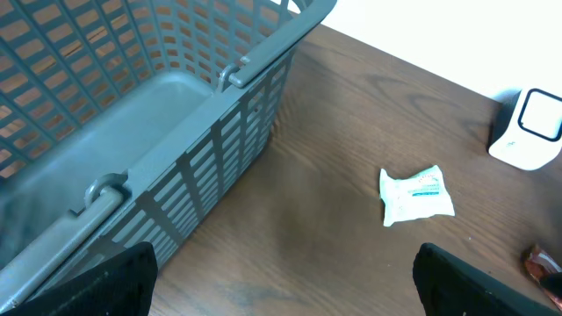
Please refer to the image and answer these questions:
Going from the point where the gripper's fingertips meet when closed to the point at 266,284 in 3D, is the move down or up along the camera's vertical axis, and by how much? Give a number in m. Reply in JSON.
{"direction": "down", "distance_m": 0.135}

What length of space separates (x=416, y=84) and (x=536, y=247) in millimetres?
351

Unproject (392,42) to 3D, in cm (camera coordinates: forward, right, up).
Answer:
(61.0, 23.6, 25.0)

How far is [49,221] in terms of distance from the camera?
0.37 metres

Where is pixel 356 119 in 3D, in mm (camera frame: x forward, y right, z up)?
(529, 136, 72)

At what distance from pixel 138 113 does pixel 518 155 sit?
2.141ft

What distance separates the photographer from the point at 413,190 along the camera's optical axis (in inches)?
16.96

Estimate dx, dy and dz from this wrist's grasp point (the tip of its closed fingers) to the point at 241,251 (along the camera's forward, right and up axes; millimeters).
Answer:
(302, -57, -96)

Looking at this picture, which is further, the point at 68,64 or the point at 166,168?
the point at 68,64

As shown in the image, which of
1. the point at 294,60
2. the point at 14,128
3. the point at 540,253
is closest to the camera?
the point at 14,128

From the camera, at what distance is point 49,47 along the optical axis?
1.090ft

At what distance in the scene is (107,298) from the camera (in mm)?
72

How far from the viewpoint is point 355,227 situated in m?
0.43

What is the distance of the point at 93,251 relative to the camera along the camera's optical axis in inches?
6.60

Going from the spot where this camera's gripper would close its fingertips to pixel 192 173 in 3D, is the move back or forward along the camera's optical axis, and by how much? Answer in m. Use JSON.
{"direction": "forward", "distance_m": 0.140}

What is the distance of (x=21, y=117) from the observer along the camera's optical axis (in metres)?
0.34

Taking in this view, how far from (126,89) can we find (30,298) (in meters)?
0.41

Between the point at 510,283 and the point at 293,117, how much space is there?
420 millimetres

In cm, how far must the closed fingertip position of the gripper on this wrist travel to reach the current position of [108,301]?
5.0

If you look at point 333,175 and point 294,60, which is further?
point 294,60

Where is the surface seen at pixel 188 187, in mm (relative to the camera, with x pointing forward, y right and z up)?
(250, -83, -25)

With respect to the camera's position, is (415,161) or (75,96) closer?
(75,96)

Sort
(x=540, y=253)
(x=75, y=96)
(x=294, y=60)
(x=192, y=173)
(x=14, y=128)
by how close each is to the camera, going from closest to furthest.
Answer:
(x=192, y=173)
(x=14, y=128)
(x=75, y=96)
(x=540, y=253)
(x=294, y=60)

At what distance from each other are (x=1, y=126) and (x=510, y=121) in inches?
29.01

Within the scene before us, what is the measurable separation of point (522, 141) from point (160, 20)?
0.61 m

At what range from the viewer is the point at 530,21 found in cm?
47.3

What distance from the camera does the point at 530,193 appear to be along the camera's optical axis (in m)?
0.49
